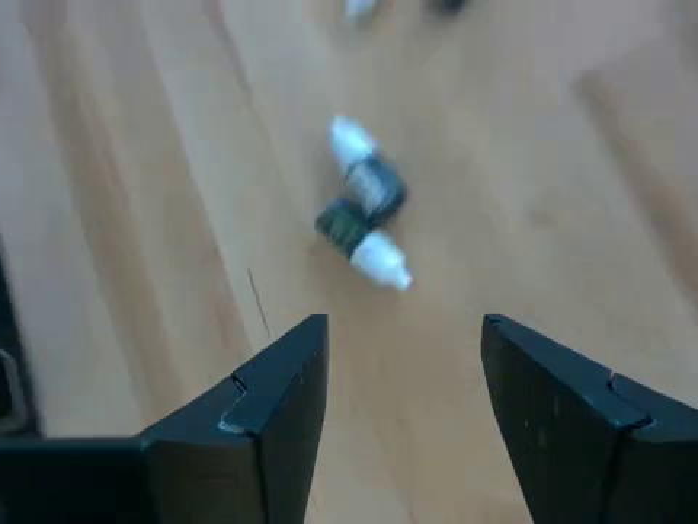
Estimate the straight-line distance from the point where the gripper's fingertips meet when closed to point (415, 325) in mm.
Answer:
97

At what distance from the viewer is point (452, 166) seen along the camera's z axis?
0.205m

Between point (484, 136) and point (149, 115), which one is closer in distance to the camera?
point (484, 136)

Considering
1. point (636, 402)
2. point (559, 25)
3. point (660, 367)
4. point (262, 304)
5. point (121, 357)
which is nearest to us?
point (636, 402)

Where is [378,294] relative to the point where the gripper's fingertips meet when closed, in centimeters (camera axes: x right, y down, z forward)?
(-0.2, -0.4, 10.3)

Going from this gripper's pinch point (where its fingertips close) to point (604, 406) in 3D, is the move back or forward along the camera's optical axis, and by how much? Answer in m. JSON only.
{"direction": "back", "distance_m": 0.045}

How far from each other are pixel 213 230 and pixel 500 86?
0.505 ft

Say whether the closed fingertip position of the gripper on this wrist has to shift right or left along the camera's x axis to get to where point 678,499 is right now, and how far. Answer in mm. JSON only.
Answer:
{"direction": "right", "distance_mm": 20}

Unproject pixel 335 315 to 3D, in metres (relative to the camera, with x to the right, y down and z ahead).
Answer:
(-0.006, 0.024, 0.218)

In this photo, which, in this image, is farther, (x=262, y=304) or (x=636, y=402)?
(x=262, y=304)

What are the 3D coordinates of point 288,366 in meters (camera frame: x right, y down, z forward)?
(-0.010, 0.017, 0.080)

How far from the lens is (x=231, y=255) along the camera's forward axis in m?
0.241

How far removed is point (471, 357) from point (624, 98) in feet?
0.397

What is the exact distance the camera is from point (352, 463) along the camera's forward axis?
0.209m

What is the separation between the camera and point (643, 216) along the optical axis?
0.177 meters

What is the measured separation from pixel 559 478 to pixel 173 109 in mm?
257

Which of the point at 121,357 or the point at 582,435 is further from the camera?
the point at 121,357

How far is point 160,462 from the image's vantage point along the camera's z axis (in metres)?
0.036

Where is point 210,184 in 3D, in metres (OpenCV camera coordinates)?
(-0.072, -0.040, 0.249)

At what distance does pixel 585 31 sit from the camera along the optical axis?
0.626 ft

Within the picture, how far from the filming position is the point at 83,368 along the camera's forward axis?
0.878 ft

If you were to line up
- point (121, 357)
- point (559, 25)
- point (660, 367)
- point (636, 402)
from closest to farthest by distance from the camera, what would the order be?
point (636, 402) < point (660, 367) < point (559, 25) < point (121, 357)

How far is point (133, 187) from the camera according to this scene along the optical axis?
26.7cm

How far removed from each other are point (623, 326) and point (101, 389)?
0.845ft

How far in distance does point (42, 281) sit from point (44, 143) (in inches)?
3.34

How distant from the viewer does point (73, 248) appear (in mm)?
279

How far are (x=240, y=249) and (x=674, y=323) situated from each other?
0.190 m
